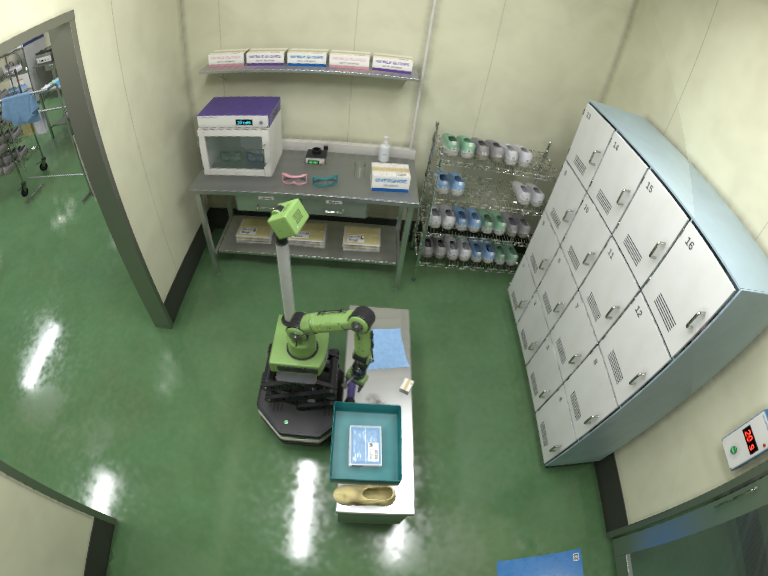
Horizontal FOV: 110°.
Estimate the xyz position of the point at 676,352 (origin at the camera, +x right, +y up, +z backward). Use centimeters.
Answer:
(111.0, -24.5, -122.0)

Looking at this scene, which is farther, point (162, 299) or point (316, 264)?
point (316, 264)

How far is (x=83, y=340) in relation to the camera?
2412mm

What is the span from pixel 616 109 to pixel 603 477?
2266mm

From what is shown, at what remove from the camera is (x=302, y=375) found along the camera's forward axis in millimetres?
1812

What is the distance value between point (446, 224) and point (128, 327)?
2488mm

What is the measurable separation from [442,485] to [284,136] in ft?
8.432

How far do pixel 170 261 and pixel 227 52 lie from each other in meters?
1.465

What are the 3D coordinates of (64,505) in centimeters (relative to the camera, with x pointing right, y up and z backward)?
(-150.3, -102.3, -125.1)

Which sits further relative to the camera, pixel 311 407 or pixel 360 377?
pixel 311 407

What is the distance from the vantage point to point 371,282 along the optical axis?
3115mm

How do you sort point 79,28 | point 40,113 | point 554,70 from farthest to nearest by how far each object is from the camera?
1. point 40,113
2. point 554,70
3. point 79,28

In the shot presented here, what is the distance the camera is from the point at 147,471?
1914mm

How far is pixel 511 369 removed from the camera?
8.862ft

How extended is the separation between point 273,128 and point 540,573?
3.141 m

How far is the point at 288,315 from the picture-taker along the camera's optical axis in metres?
1.844

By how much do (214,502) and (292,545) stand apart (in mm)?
501

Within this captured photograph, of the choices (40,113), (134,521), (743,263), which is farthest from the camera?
(40,113)

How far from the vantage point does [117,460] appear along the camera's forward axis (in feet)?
6.272

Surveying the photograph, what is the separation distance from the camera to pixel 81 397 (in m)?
2.123

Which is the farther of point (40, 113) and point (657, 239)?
point (40, 113)

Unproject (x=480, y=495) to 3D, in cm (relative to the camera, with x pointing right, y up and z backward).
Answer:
(56.6, -121.8, -208.2)

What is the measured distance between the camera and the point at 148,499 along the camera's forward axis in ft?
5.918
